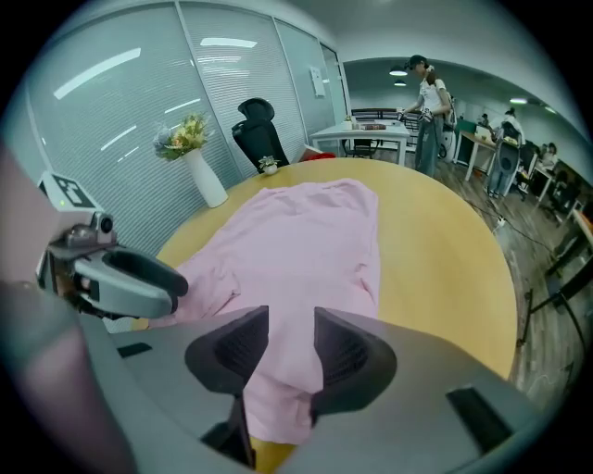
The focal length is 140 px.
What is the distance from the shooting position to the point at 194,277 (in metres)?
0.252

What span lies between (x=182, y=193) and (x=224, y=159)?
1.354 ft

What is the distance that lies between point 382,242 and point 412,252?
0.179 feet

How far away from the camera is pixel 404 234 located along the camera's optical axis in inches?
8.51

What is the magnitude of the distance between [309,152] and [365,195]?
796mm

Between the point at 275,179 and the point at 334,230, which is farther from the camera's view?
the point at 275,179

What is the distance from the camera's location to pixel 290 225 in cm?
30.4

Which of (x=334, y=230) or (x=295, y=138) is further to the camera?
(x=295, y=138)

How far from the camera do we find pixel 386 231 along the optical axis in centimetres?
23.2

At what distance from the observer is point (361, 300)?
0.499ft

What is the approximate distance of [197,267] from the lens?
0.268 metres

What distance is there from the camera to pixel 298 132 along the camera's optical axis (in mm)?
1464

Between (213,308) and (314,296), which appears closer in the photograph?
(314,296)

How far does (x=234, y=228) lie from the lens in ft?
1.086

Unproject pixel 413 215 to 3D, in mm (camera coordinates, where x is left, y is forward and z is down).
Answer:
(-256, 241, -52)

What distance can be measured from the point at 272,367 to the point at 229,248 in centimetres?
24.2

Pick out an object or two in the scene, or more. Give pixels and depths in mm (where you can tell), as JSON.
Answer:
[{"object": "standing person", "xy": [427, 101]}, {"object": "glass partition wall", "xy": [111, 121]}, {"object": "black office chair", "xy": [259, 135], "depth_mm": 692}]

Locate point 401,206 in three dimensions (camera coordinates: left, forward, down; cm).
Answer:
(-24.6, 26.7, -7.5)
